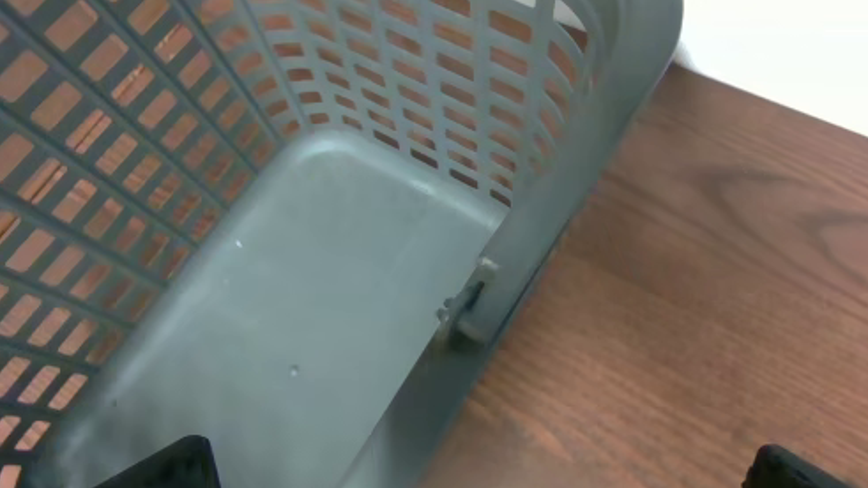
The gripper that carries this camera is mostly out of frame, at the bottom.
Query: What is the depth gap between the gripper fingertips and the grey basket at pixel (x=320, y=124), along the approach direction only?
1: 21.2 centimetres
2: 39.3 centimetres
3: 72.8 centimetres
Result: 2
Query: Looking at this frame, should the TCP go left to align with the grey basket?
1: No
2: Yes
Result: 2
